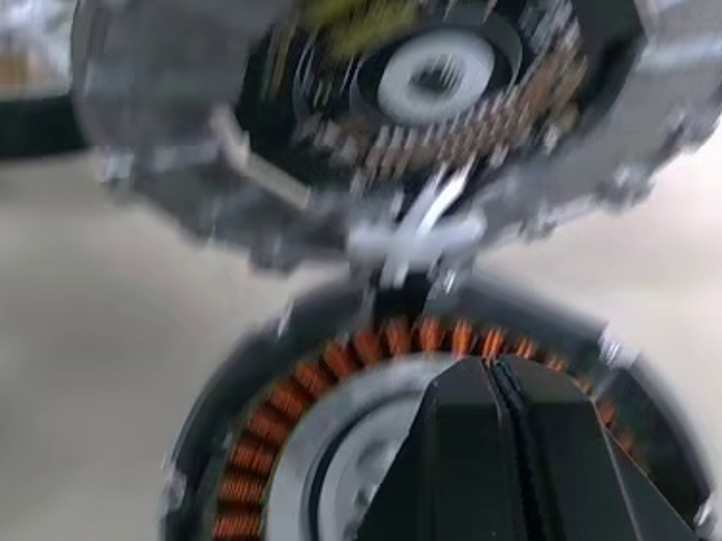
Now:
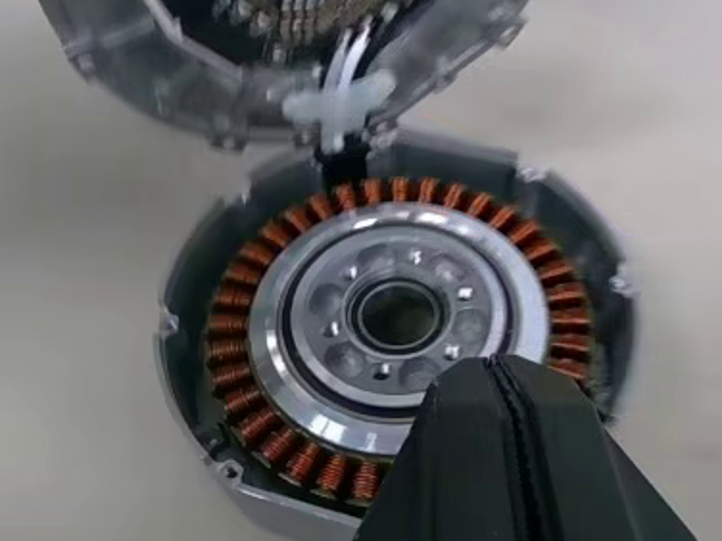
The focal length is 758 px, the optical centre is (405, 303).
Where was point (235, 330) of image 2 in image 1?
[249, 505]
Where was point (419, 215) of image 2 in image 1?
hidden
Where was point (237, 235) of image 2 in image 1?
[264, 372]
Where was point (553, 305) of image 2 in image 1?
hidden
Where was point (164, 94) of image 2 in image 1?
[210, 213]
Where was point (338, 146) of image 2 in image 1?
[399, 281]
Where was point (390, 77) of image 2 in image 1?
[480, 222]
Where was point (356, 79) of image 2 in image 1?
[441, 219]
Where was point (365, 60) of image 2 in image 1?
[457, 202]
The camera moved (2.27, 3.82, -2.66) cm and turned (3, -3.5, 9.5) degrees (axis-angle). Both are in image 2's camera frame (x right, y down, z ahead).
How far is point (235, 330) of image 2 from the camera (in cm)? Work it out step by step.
Same point in image 1: (249, 505)
Lens distortion: small
With the camera's turn undone = (249, 505) rotated by (-3, 3.5, -9.5) degrees = (333, 565)
Parallax in y = 565 - 330 = 235 px
Pixels from centre = 565 - 303 = 262 px
Depth = (focal length * move down - pixels from centre * move ahead) / parallax = (758 * 3.82 - 262 * (-2.66)) / 235 = (2895.56 - (-696.92)) / 235 = 3592.48 / 235 = 15.3 cm
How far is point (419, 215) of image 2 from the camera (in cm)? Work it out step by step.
Same point in image 1: hidden, so can't triangulate
Depth: about 16.7 cm
